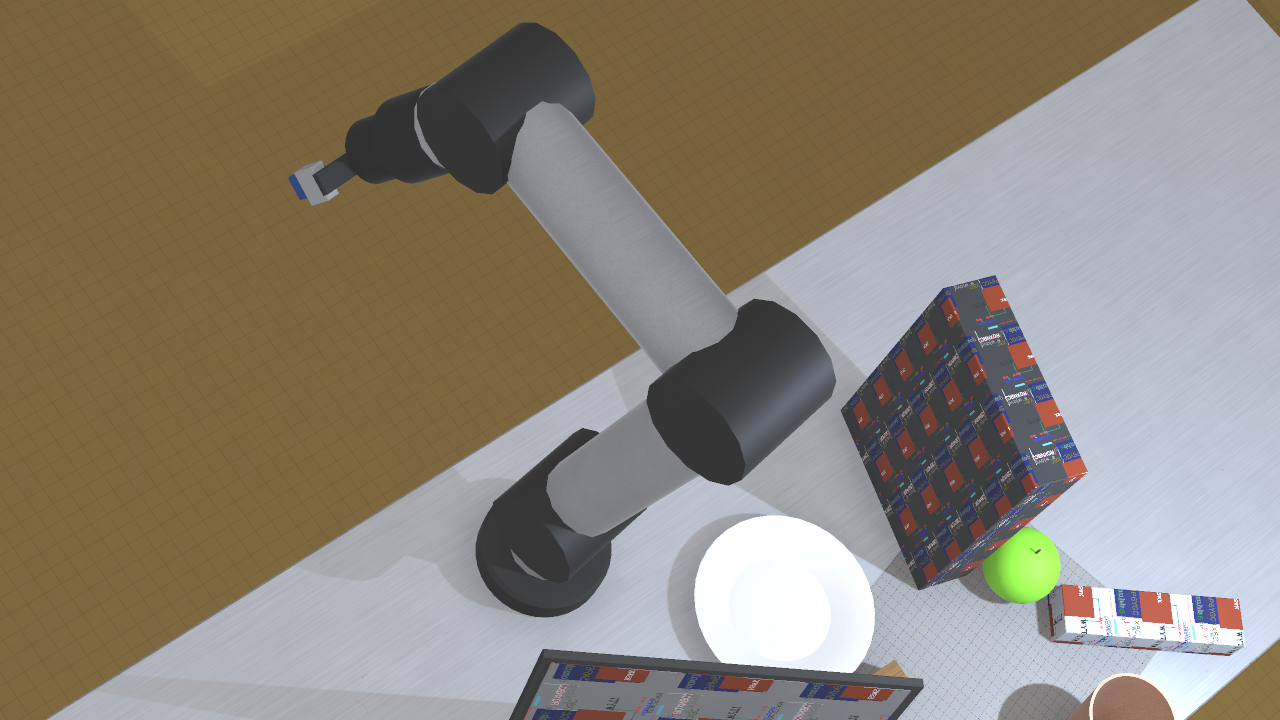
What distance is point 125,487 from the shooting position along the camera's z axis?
2674mm

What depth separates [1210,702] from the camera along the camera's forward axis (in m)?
2.942

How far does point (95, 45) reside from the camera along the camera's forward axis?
9.632ft

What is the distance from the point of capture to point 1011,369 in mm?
1894

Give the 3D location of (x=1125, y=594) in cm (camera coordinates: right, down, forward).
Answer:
(49.3, 23.8, 211.3)

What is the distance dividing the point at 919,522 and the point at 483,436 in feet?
3.008

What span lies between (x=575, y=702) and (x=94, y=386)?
45.45 inches

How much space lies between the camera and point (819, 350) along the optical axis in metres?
1.541

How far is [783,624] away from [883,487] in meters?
0.183

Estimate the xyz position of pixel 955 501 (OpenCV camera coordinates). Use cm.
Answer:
(30.1, 13.5, 198.3)

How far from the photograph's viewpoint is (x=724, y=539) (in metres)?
2.042

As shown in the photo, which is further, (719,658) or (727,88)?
(727,88)

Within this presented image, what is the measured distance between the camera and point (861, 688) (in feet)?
5.934

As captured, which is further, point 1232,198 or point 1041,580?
point 1232,198

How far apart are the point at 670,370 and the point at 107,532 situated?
133.1 cm

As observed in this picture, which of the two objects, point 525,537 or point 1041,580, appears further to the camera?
point 1041,580

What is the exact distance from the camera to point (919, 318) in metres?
1.966

